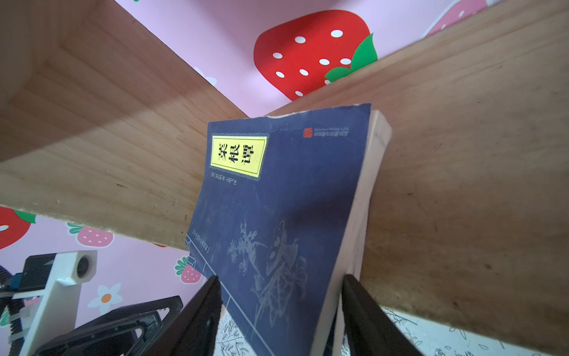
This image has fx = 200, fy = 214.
Operator: Measuring distance in pixels from the image's bottom edge, which of the yellow label located at 238,152 or the navy book located at 265,235 is farther?
Robot: the yellow label
Operator: Sweeping right in the camera image, does the gripper travel toward or away from the yellow label located at 238,152?
Robot: away from
